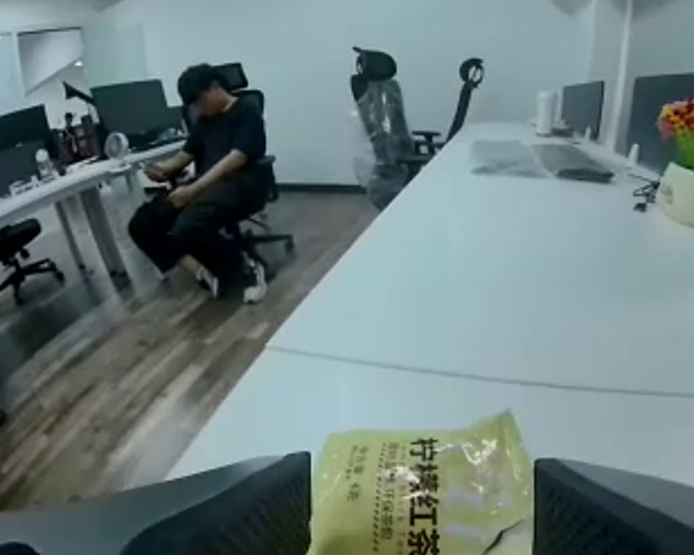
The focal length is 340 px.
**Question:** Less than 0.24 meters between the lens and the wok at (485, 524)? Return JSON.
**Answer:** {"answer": null}

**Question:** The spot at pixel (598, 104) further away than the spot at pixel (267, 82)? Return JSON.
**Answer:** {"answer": false}

